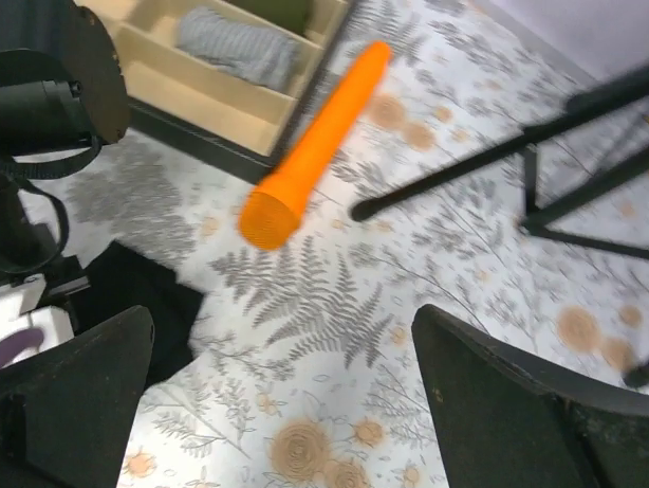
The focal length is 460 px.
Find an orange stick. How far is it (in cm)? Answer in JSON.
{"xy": [275, 205], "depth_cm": 34.9}
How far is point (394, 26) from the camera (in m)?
0.466
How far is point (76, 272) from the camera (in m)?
0.234
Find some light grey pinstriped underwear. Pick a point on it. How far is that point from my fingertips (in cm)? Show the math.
Where the fingertips would meet: pixel (281, 315), depth ≈ 14.9 cm
Light grey pinstriped underwear: pixel (251, 52), depth ≈ 37.1 cm
Ahead = object depth - fingertip depth = 37.1 - 14.9 = 22.2 cm
Right of the fingertips ≈ -2.6 cm
Down from the fingertips ≈ -18.6 cm
Total distance = sqrt(ahead^2 + right^2 + down^2) = sqrt(22.2^2 + (-2.6)^2 + (-18.6)^2) = 29.1 cm
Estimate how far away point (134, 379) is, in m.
0.132
